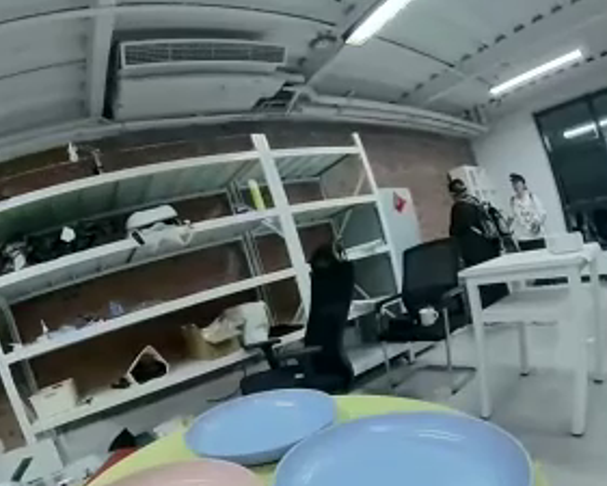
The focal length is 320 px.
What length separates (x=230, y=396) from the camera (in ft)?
7.799

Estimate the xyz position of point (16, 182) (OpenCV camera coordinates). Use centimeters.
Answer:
(-201.4, -64.3, 191.5)

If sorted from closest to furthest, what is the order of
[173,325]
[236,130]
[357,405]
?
[357,405], [173,325], [236,130]

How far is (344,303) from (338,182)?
2248 mm

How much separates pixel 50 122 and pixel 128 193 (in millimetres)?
1154

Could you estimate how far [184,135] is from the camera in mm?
2860

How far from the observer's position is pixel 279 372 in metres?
1.779

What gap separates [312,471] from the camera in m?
0.318

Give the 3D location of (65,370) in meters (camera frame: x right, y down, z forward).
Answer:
(-1.618, 0.795, 1.720)

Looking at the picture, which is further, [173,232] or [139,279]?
[139,279]

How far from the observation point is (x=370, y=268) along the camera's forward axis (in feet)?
10.195

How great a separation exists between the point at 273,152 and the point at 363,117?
1.932 m

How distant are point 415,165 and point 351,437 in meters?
4.723

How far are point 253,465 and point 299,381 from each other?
1265 millimetres

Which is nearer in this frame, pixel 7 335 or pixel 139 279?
pixel 7 335

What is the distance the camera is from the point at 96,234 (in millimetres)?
1647

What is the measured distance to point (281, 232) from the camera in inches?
92.99

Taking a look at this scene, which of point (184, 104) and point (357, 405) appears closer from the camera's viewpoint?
point (357, 405)

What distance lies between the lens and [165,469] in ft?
1.029

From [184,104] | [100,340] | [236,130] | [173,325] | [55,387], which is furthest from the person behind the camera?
[236,130]

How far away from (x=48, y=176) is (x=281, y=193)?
1.737m

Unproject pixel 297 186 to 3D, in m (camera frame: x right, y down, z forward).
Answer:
(-0.052, -0.532, 3.327)

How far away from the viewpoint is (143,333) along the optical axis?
213.7 cm
